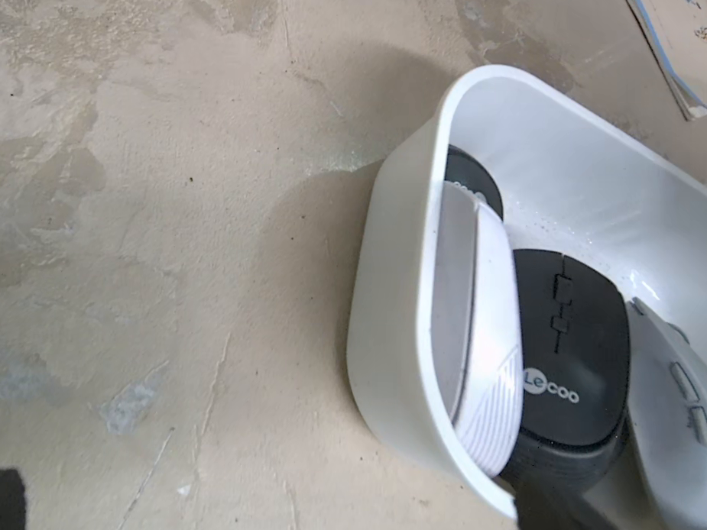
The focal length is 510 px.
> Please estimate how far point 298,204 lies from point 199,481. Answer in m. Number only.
0.111
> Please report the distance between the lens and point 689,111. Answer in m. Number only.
0.442
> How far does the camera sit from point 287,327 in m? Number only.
0.214
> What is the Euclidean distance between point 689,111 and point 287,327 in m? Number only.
0.395
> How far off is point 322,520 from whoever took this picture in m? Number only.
0.207
